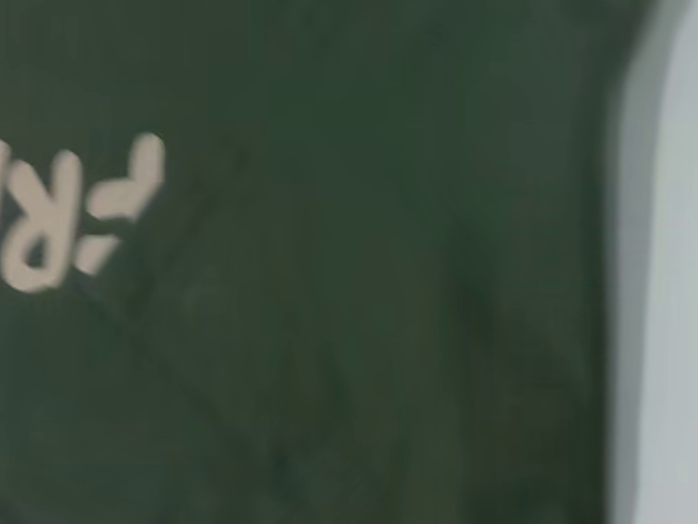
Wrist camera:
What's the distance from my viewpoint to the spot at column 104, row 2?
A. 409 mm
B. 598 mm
A
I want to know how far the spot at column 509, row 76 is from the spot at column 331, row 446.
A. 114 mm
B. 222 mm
A
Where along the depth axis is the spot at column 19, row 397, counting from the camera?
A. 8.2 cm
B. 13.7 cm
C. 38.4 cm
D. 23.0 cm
C
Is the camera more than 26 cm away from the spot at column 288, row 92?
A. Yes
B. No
A
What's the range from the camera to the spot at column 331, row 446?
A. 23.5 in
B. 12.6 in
B
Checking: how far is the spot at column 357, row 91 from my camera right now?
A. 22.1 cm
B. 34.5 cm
B
